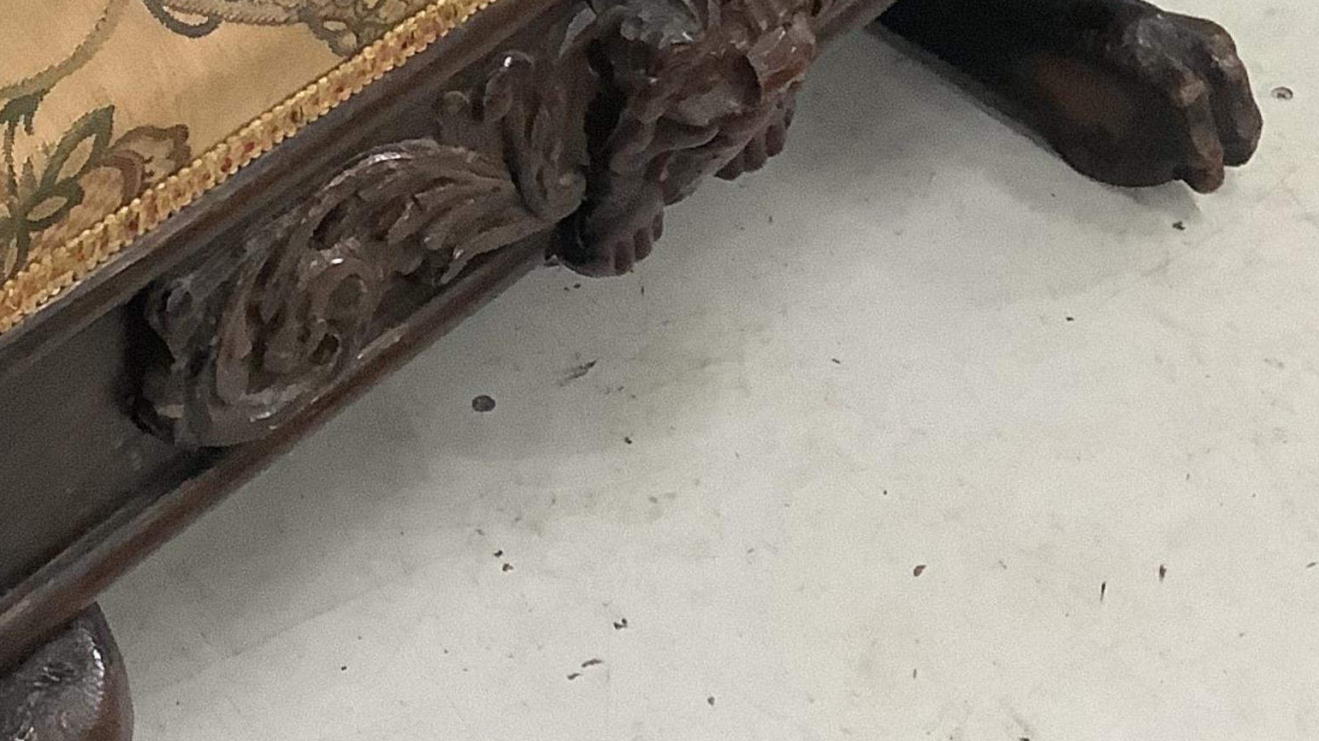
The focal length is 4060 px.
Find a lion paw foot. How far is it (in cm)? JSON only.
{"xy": [1147, 97], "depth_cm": 190.8}
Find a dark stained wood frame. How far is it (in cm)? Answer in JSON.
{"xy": [194, 327], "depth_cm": 143.8}
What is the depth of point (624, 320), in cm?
187.2
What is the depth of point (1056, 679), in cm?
171.2
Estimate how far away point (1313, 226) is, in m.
1.934
